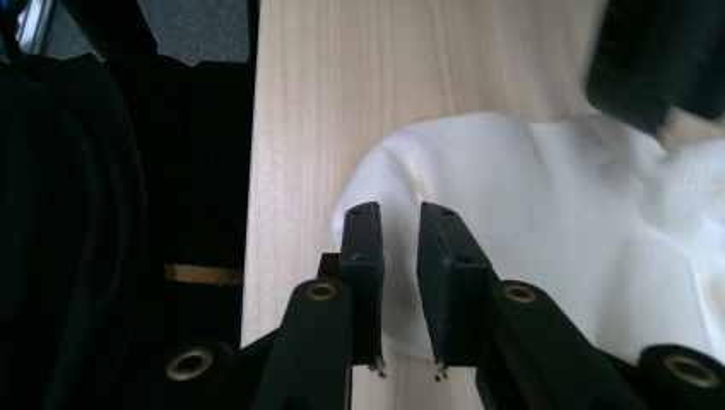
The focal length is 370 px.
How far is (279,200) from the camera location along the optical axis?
0.478 feet

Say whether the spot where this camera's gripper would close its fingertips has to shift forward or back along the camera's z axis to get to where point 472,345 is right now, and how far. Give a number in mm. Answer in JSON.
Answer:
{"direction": "back", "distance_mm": 37}

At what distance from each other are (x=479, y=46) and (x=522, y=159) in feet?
0.183

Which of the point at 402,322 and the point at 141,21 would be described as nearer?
the point at 402,322

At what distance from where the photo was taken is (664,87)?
0.089 m

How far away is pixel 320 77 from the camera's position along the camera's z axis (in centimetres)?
16.1

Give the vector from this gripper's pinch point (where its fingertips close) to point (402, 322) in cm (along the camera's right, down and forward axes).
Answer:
(0.4, 2.9, 0.1)

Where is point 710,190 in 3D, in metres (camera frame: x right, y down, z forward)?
(0.119, -0.005, 0.127)

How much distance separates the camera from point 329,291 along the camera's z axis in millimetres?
69

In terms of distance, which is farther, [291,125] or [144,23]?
[144,23]

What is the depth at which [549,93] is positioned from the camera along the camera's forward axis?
0.508 ft

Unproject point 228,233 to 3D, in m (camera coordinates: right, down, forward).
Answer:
(-0.089, 0.019, 0.246)

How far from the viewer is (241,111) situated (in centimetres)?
27.1

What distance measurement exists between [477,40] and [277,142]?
3.89 inches

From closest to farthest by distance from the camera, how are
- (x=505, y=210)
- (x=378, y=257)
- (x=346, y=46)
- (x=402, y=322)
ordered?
(x=378, y=257), (x=402, y=322), (x=505, y=210), (x=346, y=46)

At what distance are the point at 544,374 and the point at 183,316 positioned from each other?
216 mm

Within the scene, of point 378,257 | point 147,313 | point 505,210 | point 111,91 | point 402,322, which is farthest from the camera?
point 111,91

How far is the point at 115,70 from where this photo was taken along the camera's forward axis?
10.27 inches

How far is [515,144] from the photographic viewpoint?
0.148m

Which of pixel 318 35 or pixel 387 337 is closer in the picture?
pixel 387 337

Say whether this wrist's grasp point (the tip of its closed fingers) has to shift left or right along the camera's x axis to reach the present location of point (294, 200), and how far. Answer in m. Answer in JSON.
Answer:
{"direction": "left", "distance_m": 0.035}

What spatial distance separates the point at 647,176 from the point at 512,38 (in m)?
0.079

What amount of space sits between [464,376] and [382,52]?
5.26 inches

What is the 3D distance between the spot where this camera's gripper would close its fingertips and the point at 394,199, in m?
0.014

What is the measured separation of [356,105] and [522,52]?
0.077 metres

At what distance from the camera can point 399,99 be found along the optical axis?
0.157 meters

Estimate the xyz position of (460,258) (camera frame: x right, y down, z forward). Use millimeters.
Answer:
(20, 11, 74)
